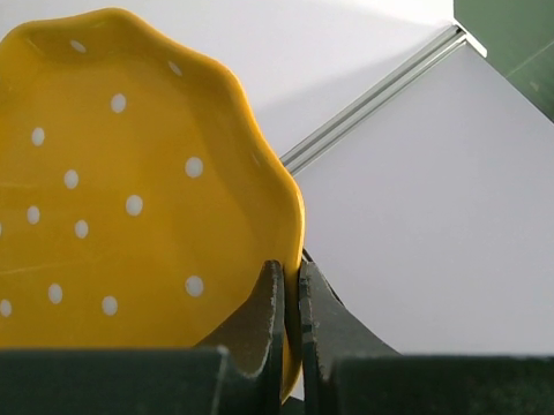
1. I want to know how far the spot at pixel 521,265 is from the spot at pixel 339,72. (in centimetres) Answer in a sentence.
I get 41.5 cm.
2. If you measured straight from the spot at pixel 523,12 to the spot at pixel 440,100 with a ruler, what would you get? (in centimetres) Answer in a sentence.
It comes to 77.4 cm.
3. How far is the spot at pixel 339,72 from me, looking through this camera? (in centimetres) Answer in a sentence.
It's about 72.4 cm away.
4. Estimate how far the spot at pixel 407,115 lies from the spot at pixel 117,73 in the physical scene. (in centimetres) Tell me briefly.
Around 69.2 cm, point to point.
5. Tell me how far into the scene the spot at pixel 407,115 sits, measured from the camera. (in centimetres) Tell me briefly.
Somewhere near 79.5 cm.
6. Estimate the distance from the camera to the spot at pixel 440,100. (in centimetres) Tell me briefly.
77.8 cm.
